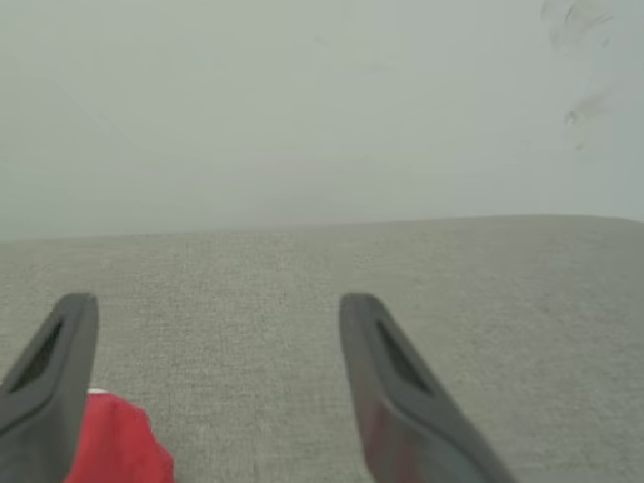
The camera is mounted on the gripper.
(1) Camera-to-point at (643, 165) range?
(a) 1075 millimeters
(b) 675 millimeters
Solution: (b)
(2) Give me the range from the camera to the point at (559, 142).
(a) 651 millimeters
(b) 362 millimeters
(c) 112 millimeters
(d) 201 millimeters
Solution: (a)
(3) Report the depth difference of the point at (289, 393) with respect to the point at (69, 368).
(a) 187 millimeters
(b) 95 millimeters
Solution: (a)
(4) Is the distance from the camera to the point at (18, 476) greater than the distance to the point at (284, 60)?
(a) No
(b) Yes
Solution: (a)
(5) Find the distance between the point at (125, 8) and the camera.
(a) 534 millimeters
(b) 294 millimeters
Solution: (a)
